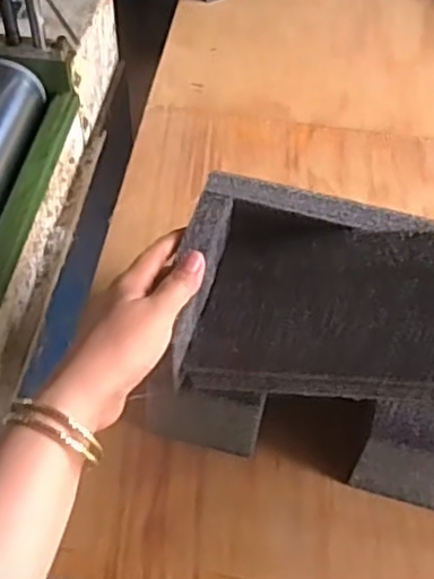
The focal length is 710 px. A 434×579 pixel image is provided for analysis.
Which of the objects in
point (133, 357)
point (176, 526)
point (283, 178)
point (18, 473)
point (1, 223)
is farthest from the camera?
point (283, 178)

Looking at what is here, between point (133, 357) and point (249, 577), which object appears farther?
point (249, 577)

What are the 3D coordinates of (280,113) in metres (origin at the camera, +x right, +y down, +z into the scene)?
(0.073, -0.200, 0.796)

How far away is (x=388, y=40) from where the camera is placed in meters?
0.87

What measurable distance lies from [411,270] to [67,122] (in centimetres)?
40.3

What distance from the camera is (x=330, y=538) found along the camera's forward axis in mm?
546

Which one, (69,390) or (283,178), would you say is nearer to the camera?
(69,390)

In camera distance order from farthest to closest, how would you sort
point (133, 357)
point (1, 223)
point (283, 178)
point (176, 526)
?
point (283, 178) → point (1, 223) → point (176, 526) → point (133, 357)

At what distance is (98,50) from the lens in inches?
31.04

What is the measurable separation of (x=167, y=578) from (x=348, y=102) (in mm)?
532

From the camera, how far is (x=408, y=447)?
0.50 metres

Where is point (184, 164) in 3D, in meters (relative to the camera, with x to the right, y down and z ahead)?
(-0.034, -0.132, 0.746)

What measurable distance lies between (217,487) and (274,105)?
437 mm

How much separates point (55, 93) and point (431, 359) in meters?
0.49

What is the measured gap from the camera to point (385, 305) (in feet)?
1.52

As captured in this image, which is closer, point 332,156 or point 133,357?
point 133,357

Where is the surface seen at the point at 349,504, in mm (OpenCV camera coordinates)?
(99, 158, 558)

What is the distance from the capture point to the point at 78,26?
0.73m

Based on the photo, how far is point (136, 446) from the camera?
0.58m

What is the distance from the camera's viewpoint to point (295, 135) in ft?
2.52

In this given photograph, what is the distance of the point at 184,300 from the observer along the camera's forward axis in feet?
1.51

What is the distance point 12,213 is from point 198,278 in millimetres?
252

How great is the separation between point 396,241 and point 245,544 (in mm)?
242
